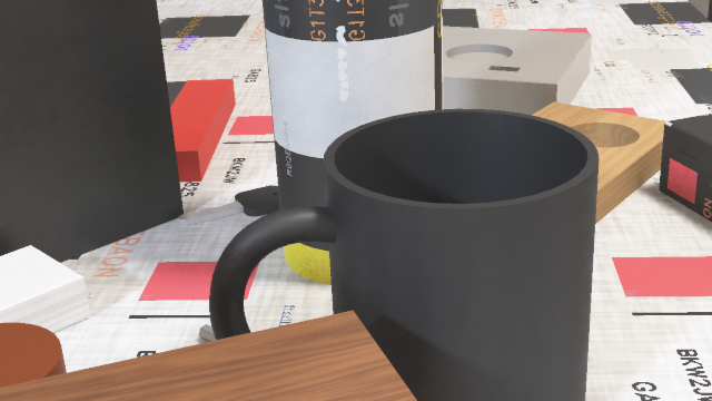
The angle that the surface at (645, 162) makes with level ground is 89 degrees.
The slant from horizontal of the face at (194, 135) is 0 degrees.
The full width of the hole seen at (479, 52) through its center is 4.0cm.
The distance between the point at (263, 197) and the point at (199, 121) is 8.7cm.
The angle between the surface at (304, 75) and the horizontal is 90 degrees.
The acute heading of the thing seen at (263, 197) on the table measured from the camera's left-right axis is 27 degrees.
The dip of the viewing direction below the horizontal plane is 24 degrees.
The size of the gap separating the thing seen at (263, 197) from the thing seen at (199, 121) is 3.3cm.
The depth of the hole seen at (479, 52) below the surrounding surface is 0.5cm.
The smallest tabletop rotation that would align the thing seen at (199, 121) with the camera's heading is 3 degrees.
